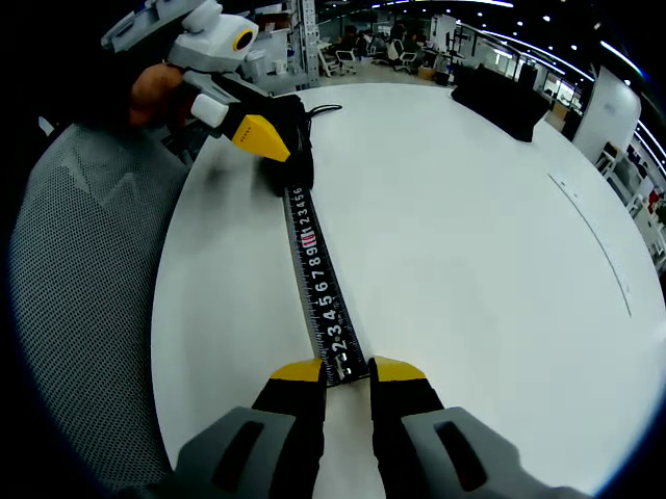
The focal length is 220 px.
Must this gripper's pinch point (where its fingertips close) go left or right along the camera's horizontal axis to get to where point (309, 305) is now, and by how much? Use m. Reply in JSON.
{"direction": "left", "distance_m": 0.024}

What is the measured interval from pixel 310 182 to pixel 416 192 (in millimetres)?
104

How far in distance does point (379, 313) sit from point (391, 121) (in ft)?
1.003

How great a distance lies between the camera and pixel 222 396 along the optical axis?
0.111 m

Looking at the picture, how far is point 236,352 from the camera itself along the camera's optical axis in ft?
0.423

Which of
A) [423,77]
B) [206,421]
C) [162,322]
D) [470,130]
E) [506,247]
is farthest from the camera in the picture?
[423,77]

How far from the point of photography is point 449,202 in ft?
0.650

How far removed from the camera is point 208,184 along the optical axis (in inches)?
9.17

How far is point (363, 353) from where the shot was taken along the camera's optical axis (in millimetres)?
128

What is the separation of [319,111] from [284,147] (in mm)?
231

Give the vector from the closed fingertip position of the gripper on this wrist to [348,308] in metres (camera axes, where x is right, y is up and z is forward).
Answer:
(0.000, 0.026, 0.020)

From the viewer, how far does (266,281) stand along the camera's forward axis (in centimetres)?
15.9

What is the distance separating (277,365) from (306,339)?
2.7 cm

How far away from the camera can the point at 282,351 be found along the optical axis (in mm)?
130

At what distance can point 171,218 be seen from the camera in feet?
0.734

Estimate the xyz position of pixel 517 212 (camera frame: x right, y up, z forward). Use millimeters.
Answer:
(203, 49, 191)

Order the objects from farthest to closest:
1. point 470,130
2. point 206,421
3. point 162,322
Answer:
point 470,130 > point 162,322 > point 206,421

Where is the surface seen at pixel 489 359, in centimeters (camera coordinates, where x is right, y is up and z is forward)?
(10.5, -7.4, 11.8)

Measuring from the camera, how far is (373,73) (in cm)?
321.5

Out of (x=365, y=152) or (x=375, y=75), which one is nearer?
(x=365, y=152)

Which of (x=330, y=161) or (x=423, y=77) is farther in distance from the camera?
(x=423, y=77)

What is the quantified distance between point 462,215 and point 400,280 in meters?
0.099

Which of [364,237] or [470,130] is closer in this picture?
[364,237]

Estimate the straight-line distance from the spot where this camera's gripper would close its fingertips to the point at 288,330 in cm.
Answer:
4.3

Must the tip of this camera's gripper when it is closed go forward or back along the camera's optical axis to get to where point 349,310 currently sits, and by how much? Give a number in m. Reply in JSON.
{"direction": "forward", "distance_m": 0.019}

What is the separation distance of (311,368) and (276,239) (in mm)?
117

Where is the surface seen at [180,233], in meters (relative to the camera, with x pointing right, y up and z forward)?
(-0.174, 0.023, 0.191)
